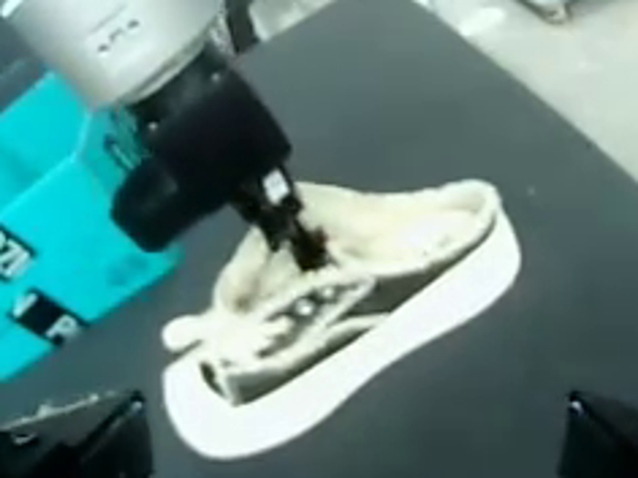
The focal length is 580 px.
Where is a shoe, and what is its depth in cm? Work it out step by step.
Pixel: (430, 270)
Edges: (166, 402), (484, 183)
Size in the image = √((484 − 166)² + (402 − 183)²) = 386 px
True size ≈ 26.0 cm
Depth = focal length × true size / size in the image = 580 × 26.0 / 386 = 39.1 cm
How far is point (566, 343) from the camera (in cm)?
32.2
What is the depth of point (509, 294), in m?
0.36
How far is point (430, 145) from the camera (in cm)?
50.7
